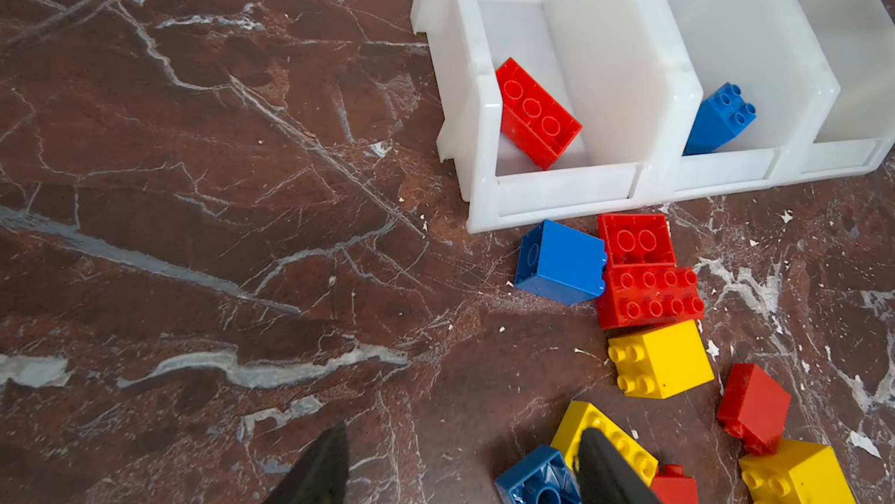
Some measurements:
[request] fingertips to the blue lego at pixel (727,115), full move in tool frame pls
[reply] Right: 7.5 inches, then up: 1.1 inches, then forward: 8.5 inches
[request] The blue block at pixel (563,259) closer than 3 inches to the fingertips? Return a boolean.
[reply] False
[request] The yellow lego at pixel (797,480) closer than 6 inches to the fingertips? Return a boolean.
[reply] False
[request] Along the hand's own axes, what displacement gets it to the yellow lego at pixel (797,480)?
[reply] Right: 7.3 inches, then down: 5.0 inches, then forward: 2.8 inches
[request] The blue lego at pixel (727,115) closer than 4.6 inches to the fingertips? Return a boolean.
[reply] False
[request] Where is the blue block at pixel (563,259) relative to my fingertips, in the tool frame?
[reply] Right: 2.3 inches, then down: 1.0 inches, then forward: 4.9 inches
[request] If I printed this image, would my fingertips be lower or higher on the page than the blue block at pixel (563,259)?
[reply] Lower
